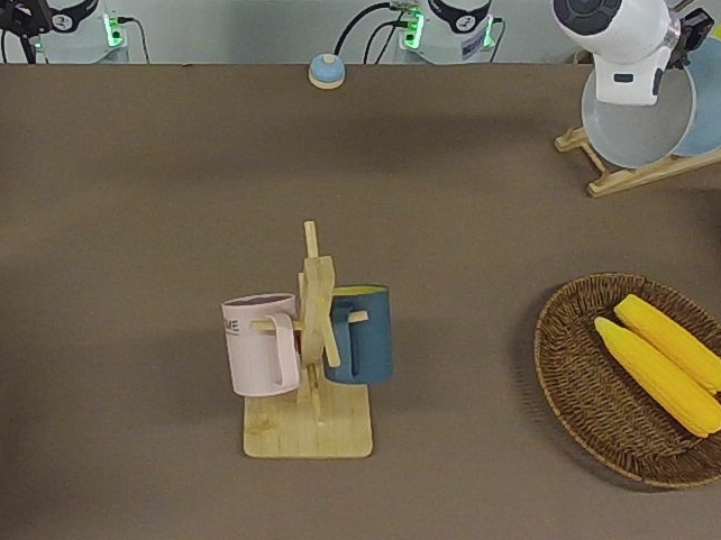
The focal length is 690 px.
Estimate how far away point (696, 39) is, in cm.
89.4
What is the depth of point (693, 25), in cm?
86.5
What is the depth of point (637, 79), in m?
0.806
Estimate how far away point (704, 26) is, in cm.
86.7
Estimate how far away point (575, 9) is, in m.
0.716
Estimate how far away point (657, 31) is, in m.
0.764
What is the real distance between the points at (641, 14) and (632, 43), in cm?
3.4
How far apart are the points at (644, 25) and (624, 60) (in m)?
0.065
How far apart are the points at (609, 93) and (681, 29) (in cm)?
11.5
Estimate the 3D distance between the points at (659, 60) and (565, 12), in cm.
15.7
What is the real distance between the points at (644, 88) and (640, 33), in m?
0.094
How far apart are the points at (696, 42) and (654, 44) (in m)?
0.179
